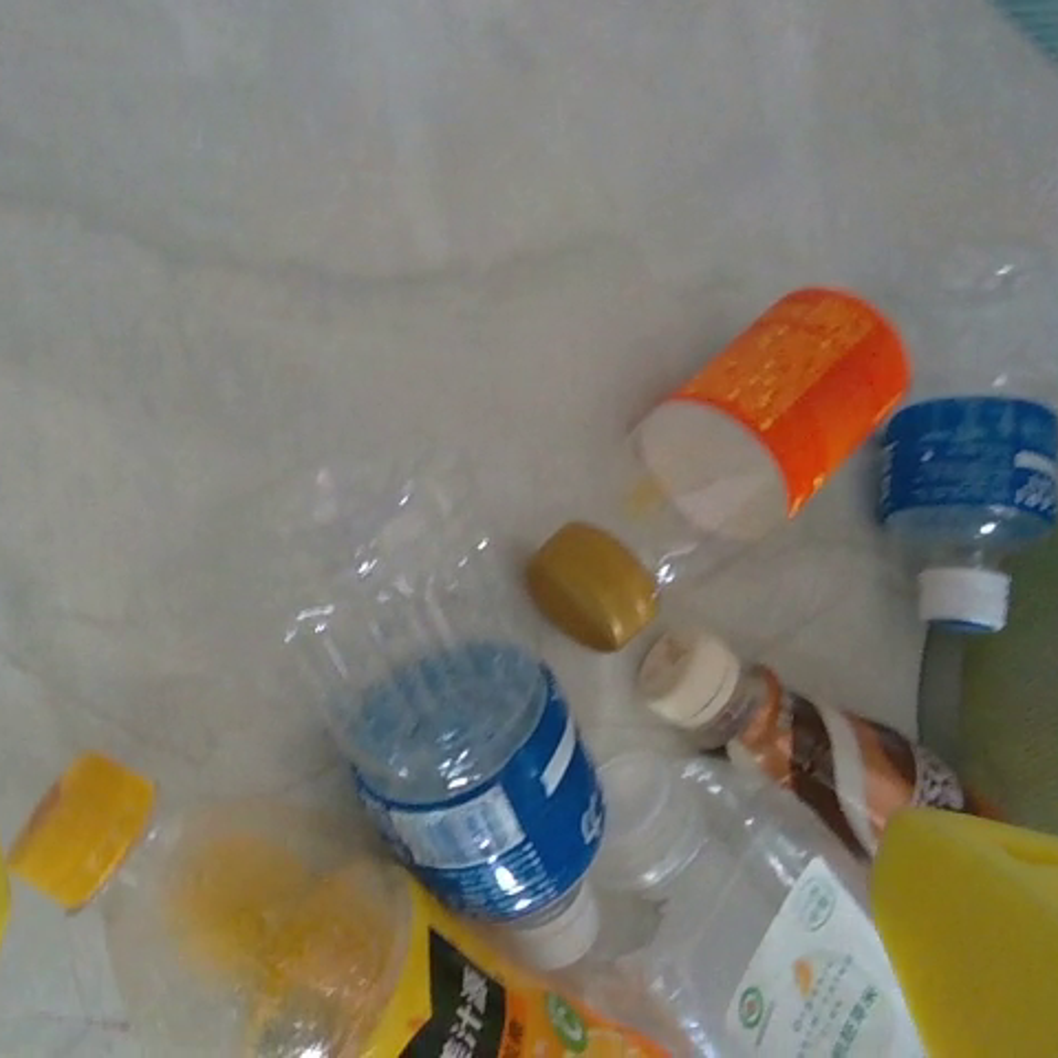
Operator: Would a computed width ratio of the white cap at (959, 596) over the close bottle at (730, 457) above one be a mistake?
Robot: yes
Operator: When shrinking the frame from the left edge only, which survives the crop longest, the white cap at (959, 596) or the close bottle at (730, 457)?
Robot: the white cap
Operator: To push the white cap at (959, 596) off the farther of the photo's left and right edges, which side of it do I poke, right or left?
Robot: right
